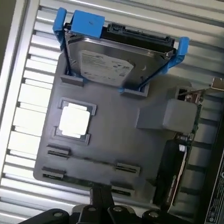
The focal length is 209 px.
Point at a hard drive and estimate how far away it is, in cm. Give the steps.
Location: (116, 61)
Edge pixels: (66, 43), (161, 66)
Span in pixels = √((161 − 66)² + (66 − 43)²) = 98 px
Physical span ≈ 9.8 cm
Depth = focal length × physical span / span in pixels = 209 × 9.8 / 98 = 20.9 cm
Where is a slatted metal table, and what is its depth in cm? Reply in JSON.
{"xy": [21, 137], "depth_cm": 34.1}
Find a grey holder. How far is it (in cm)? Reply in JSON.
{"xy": [126, 143], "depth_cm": 33.2}
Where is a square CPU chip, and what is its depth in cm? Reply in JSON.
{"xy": [74, 121], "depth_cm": 31.8}
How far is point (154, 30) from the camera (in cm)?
33.9
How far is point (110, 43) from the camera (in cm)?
18.5
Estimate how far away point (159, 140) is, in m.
0.331
